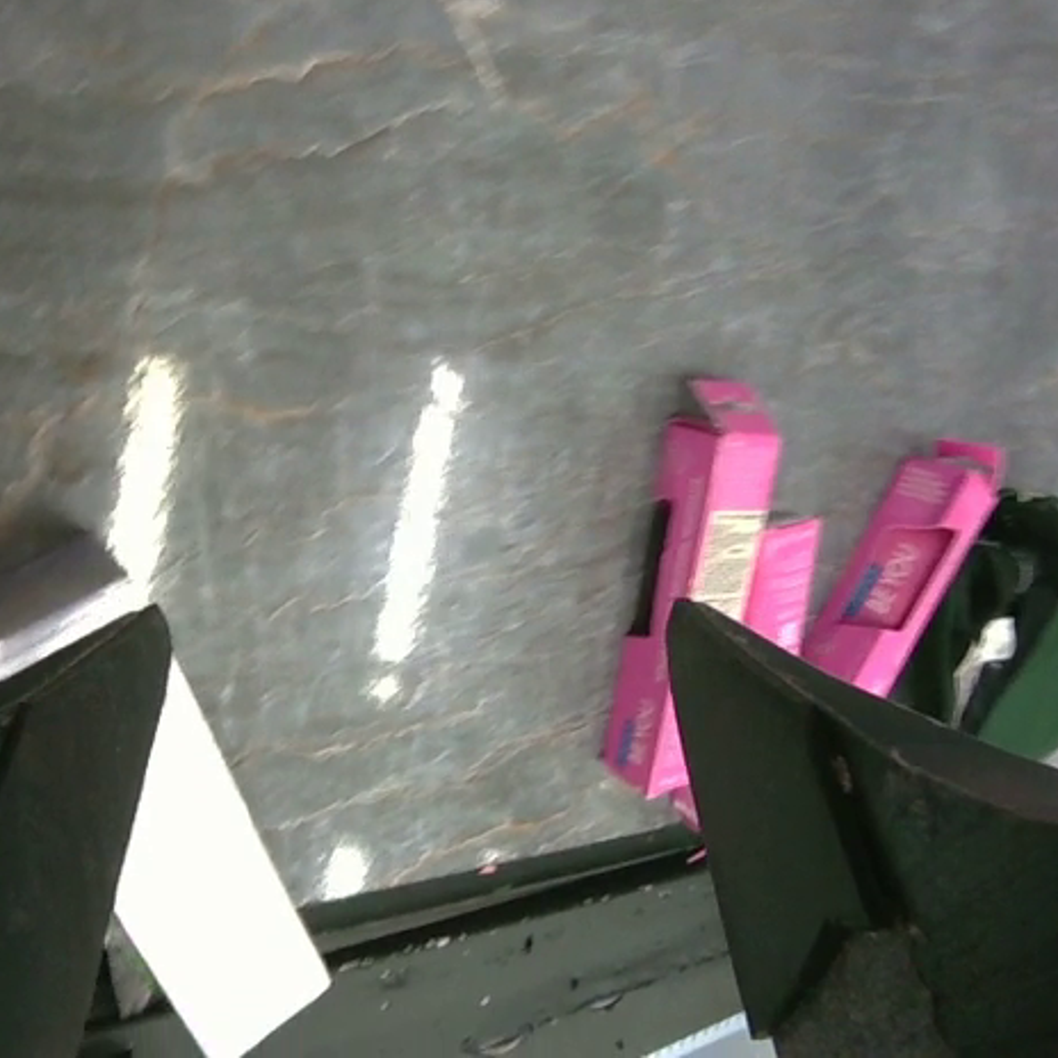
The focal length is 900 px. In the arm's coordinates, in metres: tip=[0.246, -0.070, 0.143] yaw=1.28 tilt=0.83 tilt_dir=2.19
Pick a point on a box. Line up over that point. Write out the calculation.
Box: pixel (926, 523)
Spot straight below the gripper: (160, 480)
Gap right in the image: about 0.391 m
Gap up in the image: about -0.070 m
Image right, in the arm's axes = (cos(yaw), sin(yaw)) = (cos(1.28), sin(1.28)) = (0.287, 0.958)
Image up, in the arm's axes = (-sin(yaw), cos(yaw)) = (-0.958, 0.287)
Move = gap right * image right + gap up * image up = 0.391 * (0.287, 0.958) + (-0.070) * (-0.958, 0.287) = (0.179, 0.354) m
New position = tip + move = (0.246, -0.070) + (0.179, 0.354) = (0.425, 0.284) m
Distance to move = sqrt(0.179^2 + 0.354^2) = 0.397 m
Lined up already (within 0.02 m)? 0.397 >= 0.02, so no
